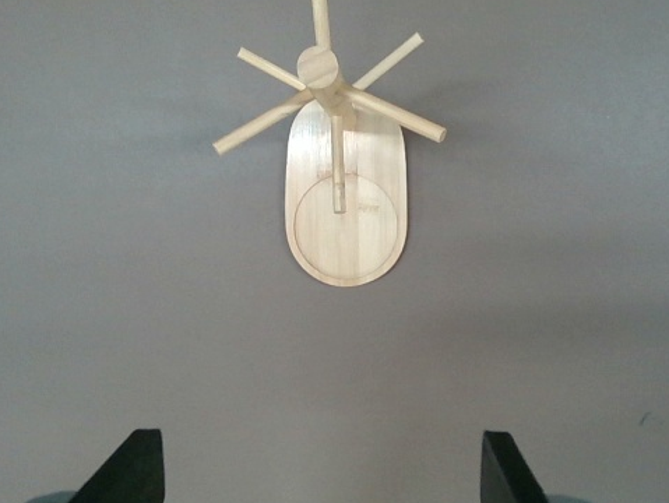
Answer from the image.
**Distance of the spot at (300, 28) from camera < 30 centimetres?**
No.

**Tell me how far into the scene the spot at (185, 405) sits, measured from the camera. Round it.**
67 centimetres.

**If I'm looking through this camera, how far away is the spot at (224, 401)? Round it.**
66 centimetres.

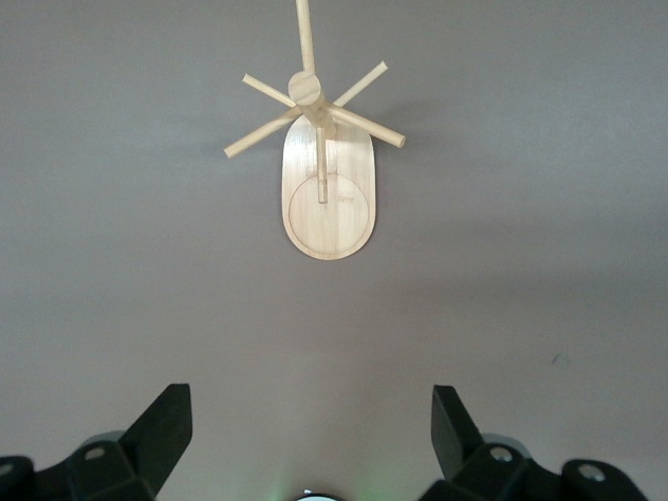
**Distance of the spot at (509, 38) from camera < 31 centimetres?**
No.

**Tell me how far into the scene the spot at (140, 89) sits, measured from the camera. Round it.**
60 centimetres.

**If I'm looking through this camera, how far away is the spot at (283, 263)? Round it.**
63 centimetres.

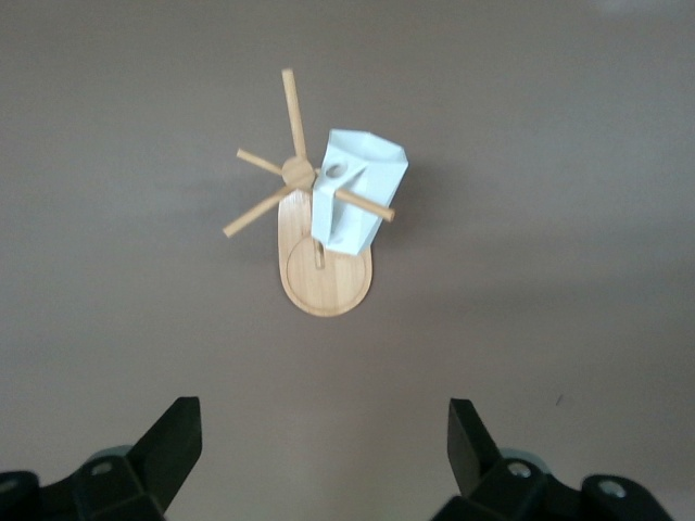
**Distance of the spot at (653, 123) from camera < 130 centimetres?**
Yes.

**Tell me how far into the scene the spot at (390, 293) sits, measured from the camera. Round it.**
64 centimetres.

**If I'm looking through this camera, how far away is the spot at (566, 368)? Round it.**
66 centimetres.

